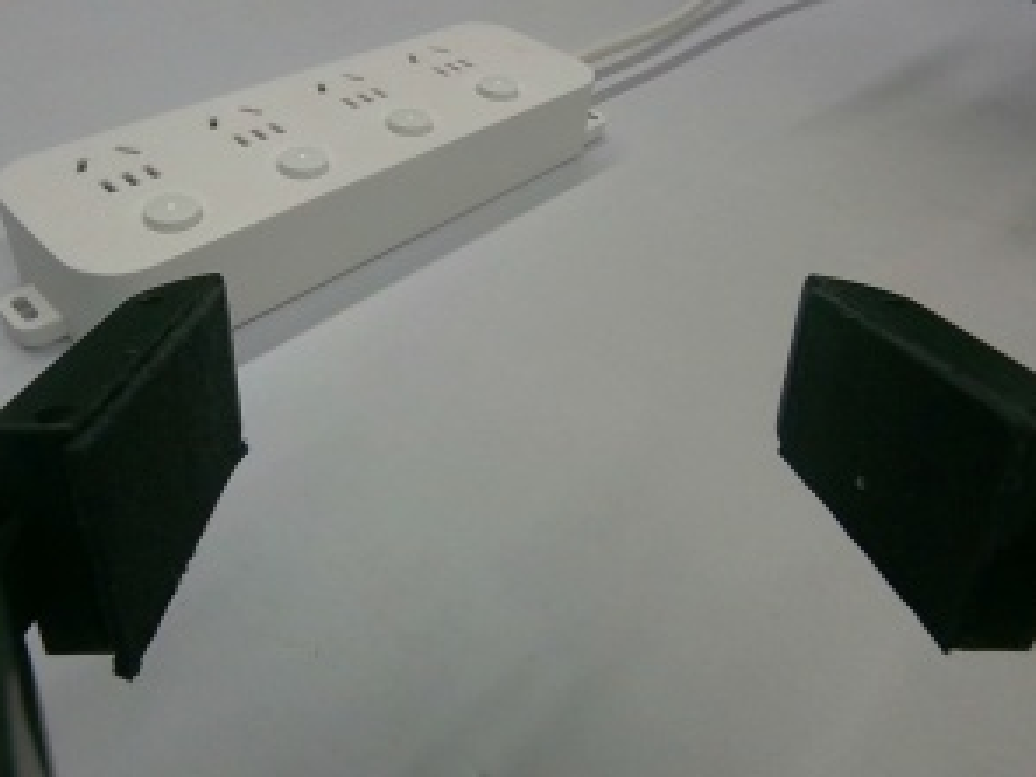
Suppose a robot drags the round button at pixel [173, 211] a little to the right. Relative to the image, is that toward the centre or away from the centre? Return JSON.
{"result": "toward the centre"}
If the round button at pixel [173, 211] were slid straight up to the top edge of the photo, would it still be in the left half? Return JSON.
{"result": "yes"}
